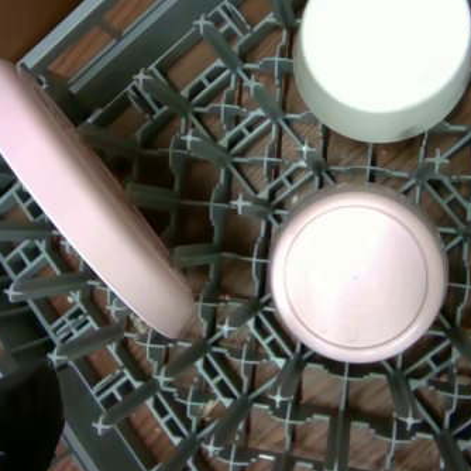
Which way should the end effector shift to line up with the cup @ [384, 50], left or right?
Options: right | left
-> right
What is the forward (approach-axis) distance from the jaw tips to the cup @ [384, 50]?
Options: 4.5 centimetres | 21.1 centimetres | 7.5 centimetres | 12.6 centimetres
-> 21.1 centimetres
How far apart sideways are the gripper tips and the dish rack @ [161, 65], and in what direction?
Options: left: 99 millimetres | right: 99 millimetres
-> left: 99 millimetres
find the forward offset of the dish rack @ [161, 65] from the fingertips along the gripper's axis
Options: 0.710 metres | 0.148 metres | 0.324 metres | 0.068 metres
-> 0.324 metres
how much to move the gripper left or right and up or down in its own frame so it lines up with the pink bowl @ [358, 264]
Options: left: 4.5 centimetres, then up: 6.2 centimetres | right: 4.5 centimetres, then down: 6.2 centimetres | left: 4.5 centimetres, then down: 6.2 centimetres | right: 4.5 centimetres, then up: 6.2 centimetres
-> right: 4.5 centimetres, then down: 6.2 centimetres
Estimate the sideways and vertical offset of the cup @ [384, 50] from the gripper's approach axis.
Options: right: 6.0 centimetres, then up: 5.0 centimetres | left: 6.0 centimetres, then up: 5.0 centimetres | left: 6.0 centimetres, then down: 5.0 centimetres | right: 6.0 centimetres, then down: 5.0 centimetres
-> right: 6.0 centimetres, then up: 5.0 centimetres
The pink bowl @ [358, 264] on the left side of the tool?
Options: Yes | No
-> No
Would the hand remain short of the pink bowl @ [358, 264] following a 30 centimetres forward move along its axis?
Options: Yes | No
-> No
